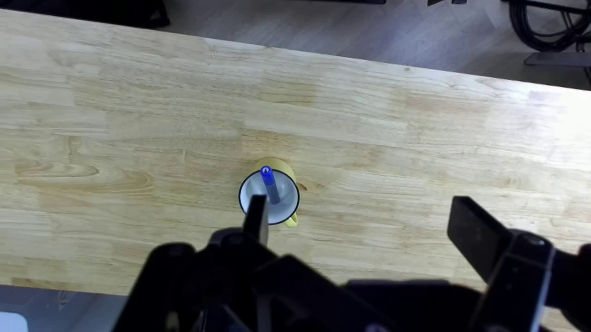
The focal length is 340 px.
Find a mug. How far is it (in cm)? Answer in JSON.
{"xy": [282, 210], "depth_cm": 55.2}
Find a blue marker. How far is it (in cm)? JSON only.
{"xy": [265, 169], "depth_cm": 49.9}
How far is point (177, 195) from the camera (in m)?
0.620
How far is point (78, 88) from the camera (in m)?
0.555
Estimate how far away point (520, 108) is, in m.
0.585
